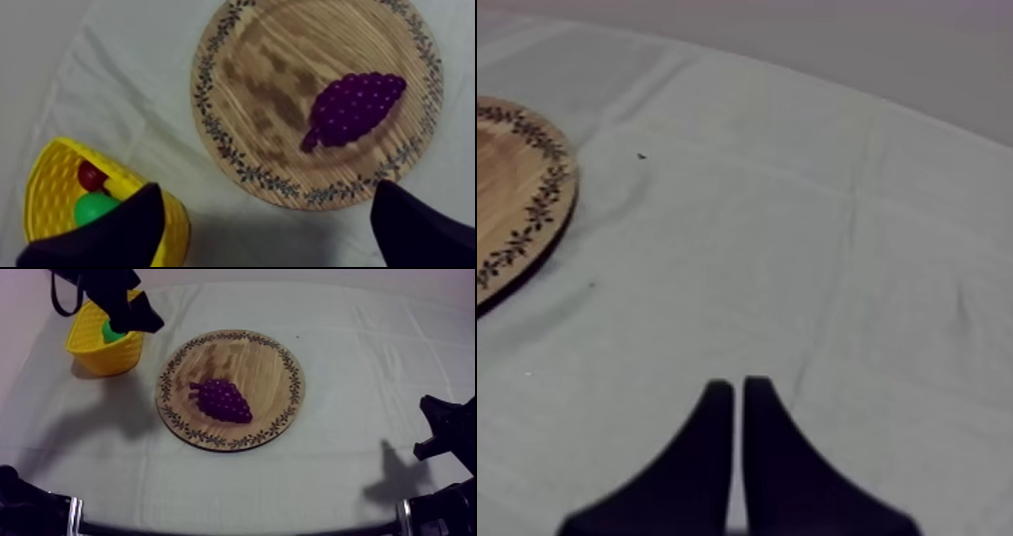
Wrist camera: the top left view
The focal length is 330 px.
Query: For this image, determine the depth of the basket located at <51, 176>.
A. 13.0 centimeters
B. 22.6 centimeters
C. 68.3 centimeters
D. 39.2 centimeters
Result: D.
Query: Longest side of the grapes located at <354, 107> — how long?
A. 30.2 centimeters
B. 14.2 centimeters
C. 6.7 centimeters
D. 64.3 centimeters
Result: B.
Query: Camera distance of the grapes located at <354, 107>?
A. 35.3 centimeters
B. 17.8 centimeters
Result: A.
